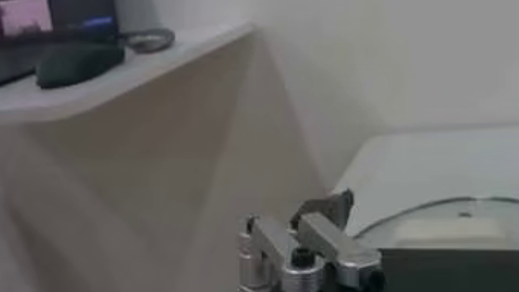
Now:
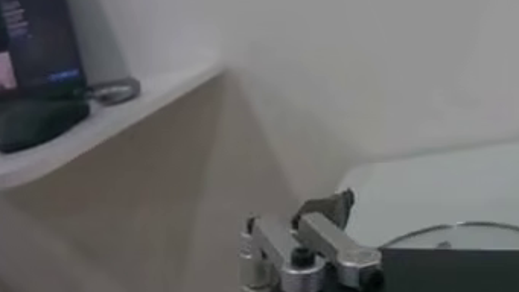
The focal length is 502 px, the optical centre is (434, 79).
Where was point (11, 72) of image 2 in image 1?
[47, 14]
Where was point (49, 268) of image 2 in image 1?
[68, 209]
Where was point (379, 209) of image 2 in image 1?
[399, 176]
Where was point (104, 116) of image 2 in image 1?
[138, 63]
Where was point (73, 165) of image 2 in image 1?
[99, 111]
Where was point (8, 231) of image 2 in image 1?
[32, 170]
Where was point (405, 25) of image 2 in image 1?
out of view
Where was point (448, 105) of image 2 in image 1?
[472, 82]
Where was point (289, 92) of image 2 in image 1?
[316, 56]
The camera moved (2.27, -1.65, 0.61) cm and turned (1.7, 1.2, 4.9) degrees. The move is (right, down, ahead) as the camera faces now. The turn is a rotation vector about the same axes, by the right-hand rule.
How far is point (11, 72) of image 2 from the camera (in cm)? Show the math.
Match in image 1: (47, 14)
Lens distortion: too large to triangulate
Depth: about 81.5 cm
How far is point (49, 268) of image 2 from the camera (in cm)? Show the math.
Match in image 1: (68, 209)
Lens distortion: too large to triangulate
Depth: about 102.8 cm
